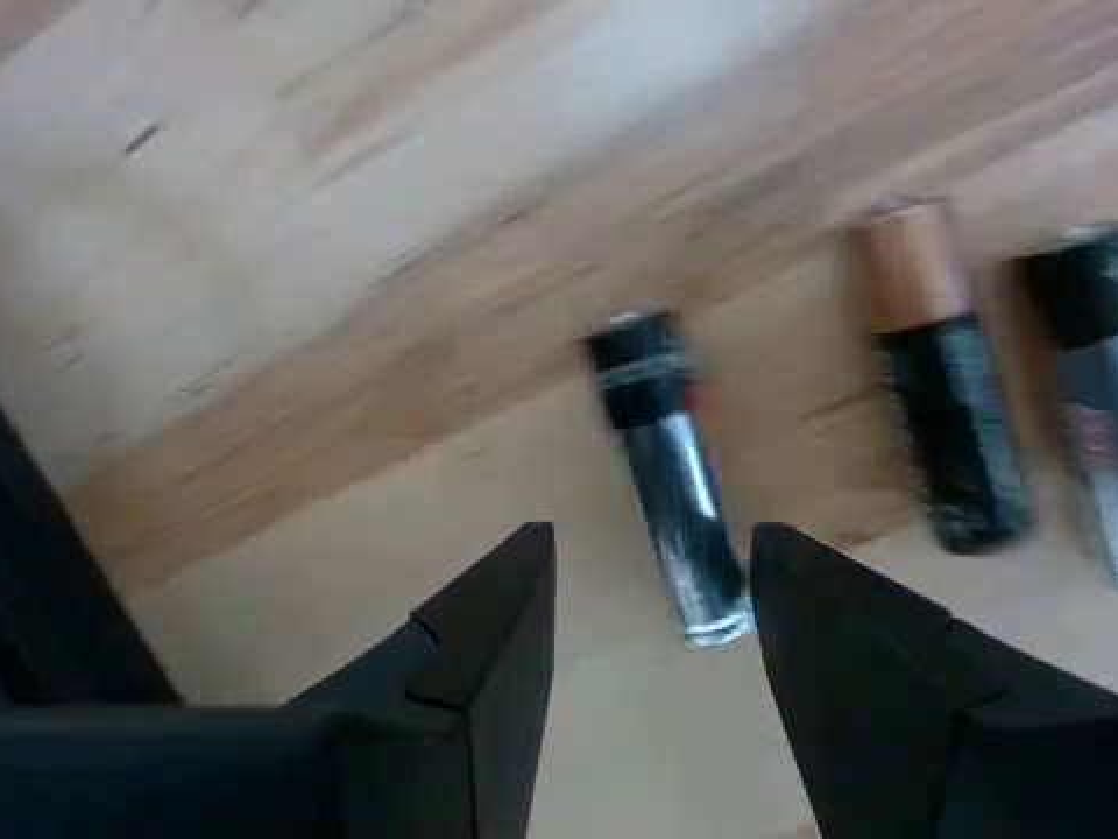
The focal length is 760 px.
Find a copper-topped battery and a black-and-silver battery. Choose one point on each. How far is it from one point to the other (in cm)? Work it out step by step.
Copper-topped battery: at (907, 252), depth ≈ 10.2 cm
Black-and-silver battery: at (637, 353), depth ≈ 11.3 cm
Offset in the image plane ≈ 3.8 cm
Depth offset = 11.3 - 10.2 = 1.1 cm
Distance = √(offset in the image plane² + depth offset²) = √(3.8² + 1.1²) = 4.0 cm
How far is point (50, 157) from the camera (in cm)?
12.8
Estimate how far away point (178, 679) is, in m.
0.156
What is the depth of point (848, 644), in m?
0.071
